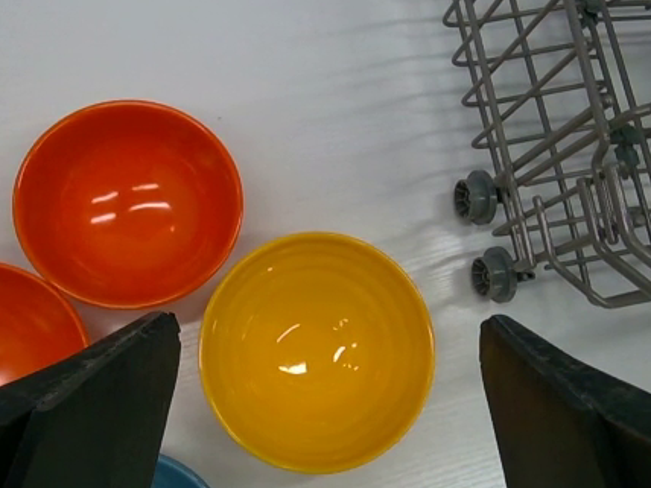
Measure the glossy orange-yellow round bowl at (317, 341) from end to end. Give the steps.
Physical span ~ 12.4 cm
Edge pixels: (317, 233), (317, 472)
Span in the image = 472 - 233 = 239 px
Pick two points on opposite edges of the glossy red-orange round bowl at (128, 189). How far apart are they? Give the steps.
Physical span ~ 10.8 cm
Edge pixels: (14, 204), (241, 204)
Span in the image = 241 - 14 = 227 px
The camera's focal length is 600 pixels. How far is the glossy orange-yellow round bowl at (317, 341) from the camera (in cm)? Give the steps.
Distance from the camera = focal length * physical span / span in the image = 600 * 12.4 / 239 = 31.1 cm
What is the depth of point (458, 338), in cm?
37.8
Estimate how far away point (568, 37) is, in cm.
41.9
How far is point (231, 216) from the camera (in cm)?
31.2
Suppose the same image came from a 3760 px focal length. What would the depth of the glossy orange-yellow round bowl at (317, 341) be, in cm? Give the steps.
Distance from the camera = focal length * physical span / span in the image = 3760 * 12.4 / 239 = 195.1 cm
